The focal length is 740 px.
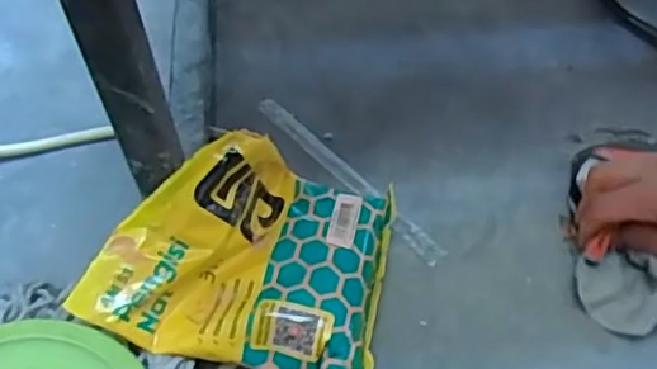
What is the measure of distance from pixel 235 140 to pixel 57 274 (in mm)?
195

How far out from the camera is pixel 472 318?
547 millimetres

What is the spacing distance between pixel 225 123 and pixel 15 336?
26.2 centimetres

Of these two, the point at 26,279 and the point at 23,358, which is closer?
the point at 23,358

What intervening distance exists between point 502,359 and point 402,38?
330 mm

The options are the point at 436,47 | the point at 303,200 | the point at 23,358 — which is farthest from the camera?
the point at 436,47

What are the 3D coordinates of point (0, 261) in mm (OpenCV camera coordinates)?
(-257, 61, 591)

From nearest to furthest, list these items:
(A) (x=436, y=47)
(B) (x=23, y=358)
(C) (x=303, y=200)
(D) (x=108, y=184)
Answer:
(B) (x=23, y=358)
(C) (x=303, y=200)
(D) (x=108, y=184)
(A) (x=436, y=47)

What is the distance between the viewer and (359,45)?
2.337ft

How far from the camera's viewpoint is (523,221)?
1.947ft

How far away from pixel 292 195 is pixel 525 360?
0.210m

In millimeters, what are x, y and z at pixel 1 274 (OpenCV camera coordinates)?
(-252, 70, 583)

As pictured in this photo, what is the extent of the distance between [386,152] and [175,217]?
21.2cm

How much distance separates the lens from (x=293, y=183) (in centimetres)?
57.6

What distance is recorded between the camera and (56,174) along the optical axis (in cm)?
63.2

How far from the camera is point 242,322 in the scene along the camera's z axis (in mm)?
495

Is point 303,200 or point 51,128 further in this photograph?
point 51,128

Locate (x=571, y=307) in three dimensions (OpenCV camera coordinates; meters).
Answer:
(0.180, 0.091, 0.548)

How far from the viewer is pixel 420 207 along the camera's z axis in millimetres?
601

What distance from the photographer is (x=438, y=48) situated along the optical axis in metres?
0.710

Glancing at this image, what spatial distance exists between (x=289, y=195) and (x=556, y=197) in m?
0.218

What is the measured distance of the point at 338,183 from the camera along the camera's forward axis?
620 millimetres

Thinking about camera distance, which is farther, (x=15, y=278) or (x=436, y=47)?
(x=436, y=47)
